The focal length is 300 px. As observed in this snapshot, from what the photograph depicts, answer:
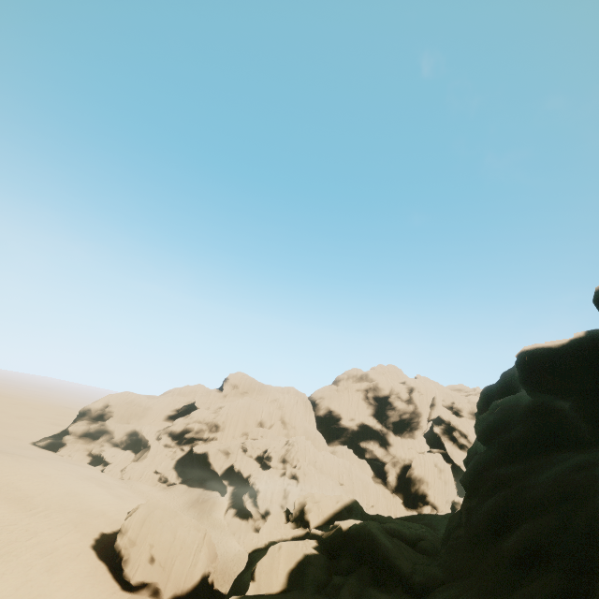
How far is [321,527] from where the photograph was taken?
877 inches

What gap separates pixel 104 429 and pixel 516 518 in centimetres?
8673

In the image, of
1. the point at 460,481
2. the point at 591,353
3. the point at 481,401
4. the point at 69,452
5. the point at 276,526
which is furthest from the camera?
the point at 69,452

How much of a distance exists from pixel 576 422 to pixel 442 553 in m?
6.32

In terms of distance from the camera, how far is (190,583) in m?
24.6

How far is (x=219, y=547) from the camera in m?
37.1

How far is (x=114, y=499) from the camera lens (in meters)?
39.5

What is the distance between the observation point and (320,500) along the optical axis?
85.1 feet

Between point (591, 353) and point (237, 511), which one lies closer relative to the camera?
point (591, 353)

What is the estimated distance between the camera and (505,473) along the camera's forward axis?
960 centimetres

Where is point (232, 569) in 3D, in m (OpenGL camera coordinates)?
(-7.51, -30.32, -33.62)

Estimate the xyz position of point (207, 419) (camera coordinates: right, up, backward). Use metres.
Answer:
(-21.01, -27.41, -68.25)

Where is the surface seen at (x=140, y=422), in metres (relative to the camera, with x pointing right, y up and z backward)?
(-39.10, -30.33, -73.81)

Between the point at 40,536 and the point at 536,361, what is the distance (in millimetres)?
36651

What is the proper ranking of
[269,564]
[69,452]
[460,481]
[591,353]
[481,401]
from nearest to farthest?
[591,353]
[269,564]
[460,481]
[481,401]
[69,452]

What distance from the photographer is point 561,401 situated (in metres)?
10.4

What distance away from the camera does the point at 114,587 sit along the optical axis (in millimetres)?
23438

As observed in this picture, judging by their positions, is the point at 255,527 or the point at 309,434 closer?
the point at 255,527

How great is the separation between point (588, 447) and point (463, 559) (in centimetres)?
491

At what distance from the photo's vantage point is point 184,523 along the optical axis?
3022 cm

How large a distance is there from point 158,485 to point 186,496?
870 cm

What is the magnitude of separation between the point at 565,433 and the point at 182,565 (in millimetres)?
30177

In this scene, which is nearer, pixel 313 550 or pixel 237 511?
pixel 313 550
